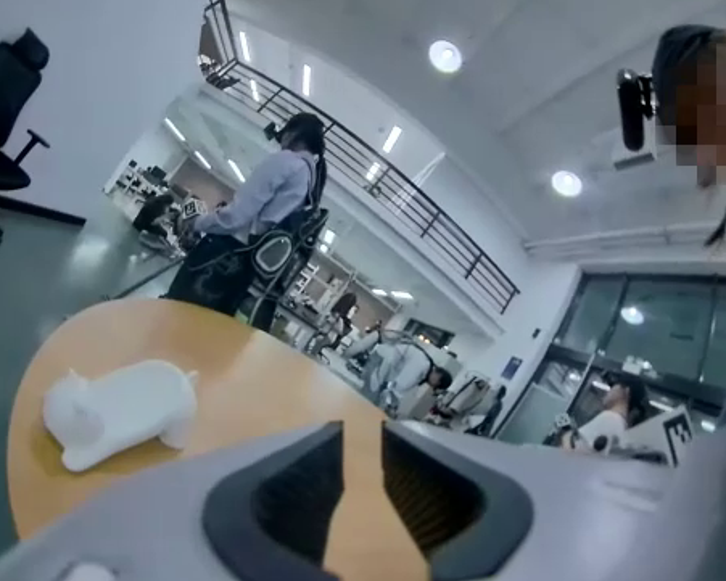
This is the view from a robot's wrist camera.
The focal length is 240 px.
The camera sees point (311, 171) at a depth of 0.96 m.
The range from the camera to point (235, 116) is 3.40 m.
Relative to the camera, point (567, 205) sits at a depth of 4.05 m.
The camera sees point (533, 166) at a depth of 4.17 m.
From the viewpoint of this photo, point (414, 158) is 5.61 m away.
